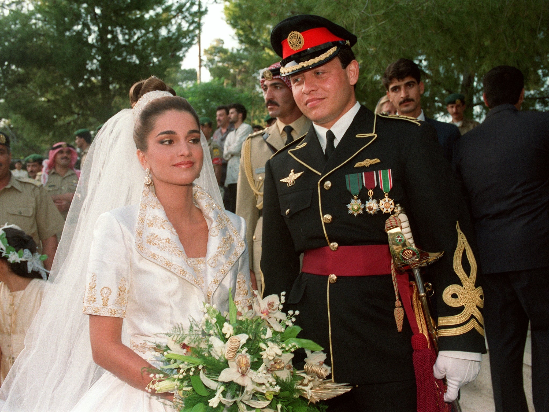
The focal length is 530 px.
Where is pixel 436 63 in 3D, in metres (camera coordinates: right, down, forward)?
(1.61, -1.42, 5.30)

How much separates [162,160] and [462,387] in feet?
13.4

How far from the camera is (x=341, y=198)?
2.28m

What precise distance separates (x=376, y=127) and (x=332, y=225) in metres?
0.49

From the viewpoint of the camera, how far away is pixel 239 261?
249 centimetres

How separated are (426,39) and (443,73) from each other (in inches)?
84.8

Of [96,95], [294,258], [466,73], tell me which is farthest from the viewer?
[96,95]

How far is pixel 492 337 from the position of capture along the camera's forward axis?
12.8 feet

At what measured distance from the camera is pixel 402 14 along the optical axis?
4.34 meters

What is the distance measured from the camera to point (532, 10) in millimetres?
4383

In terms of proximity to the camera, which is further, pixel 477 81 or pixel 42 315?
pixel 477 81

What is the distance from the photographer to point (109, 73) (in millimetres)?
19984

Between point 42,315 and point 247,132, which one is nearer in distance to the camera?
point 42,315

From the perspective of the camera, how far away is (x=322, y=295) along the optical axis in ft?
7.41

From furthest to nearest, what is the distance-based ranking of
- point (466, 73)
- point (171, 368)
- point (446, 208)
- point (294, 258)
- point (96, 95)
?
point (96, 95)
point (466, 73)
point (294, 258)
point (446, 208)
point (171, 368)

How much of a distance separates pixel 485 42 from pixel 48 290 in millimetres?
4514

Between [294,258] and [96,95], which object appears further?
[96,95]

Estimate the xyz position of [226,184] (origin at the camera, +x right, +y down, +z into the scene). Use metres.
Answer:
(-0.70, -0.32, 7.79)

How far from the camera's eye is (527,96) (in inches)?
331

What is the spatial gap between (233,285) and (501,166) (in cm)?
225

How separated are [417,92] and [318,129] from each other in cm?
196

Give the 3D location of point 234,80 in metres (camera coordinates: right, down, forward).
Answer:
(-2.37, -7.39, 31.27)

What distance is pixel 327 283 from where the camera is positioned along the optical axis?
226 centimetres
